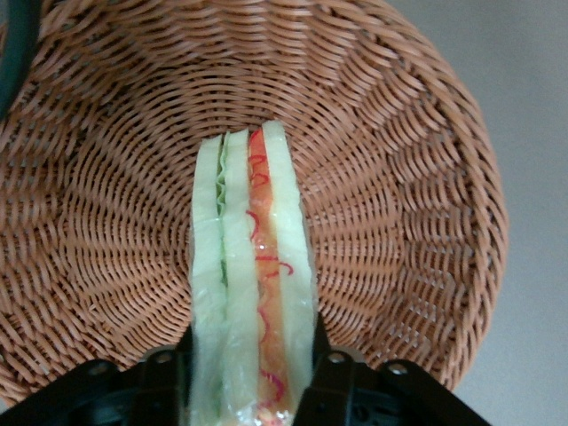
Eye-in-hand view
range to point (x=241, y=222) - 0.145 meters
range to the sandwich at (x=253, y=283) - 0.136 meters
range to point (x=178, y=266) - 0.218 meters
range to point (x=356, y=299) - 0.221 meters
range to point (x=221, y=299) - 0.134 meters
